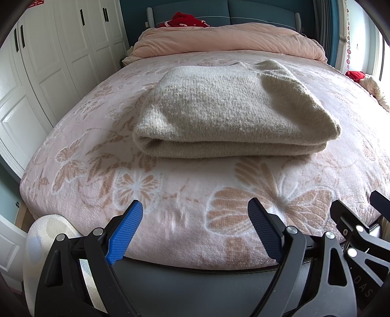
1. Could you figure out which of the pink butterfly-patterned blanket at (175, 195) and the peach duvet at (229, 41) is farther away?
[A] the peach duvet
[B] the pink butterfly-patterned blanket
[A]
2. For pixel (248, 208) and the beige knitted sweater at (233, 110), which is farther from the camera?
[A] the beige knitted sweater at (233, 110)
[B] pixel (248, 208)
[A]
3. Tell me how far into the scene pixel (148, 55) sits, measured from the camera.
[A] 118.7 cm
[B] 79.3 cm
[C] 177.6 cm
[B]
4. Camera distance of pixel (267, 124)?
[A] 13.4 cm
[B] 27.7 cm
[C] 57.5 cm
[A]
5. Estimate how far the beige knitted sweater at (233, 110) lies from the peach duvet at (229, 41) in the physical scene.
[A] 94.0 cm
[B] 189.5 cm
[A]
